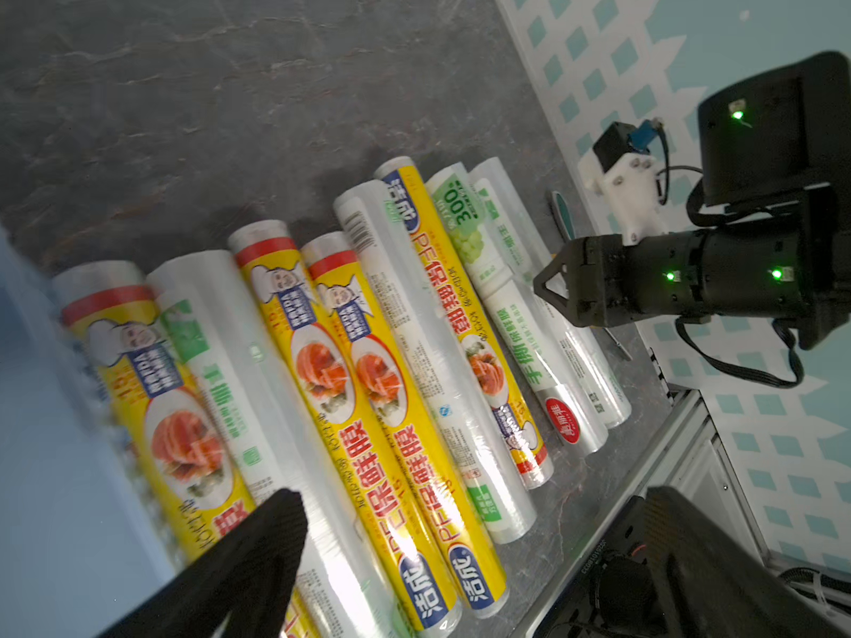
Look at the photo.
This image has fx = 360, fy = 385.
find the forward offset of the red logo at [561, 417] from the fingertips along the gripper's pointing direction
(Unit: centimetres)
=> around 21.6 centimetres
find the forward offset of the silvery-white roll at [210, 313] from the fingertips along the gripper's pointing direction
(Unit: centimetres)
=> around 13.0 centimetres
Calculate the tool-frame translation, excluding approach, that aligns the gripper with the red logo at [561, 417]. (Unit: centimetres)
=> 9.5 centimetres to the right; 16.8 centimetres down
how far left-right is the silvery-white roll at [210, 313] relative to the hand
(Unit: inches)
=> 6.2 inches to the left
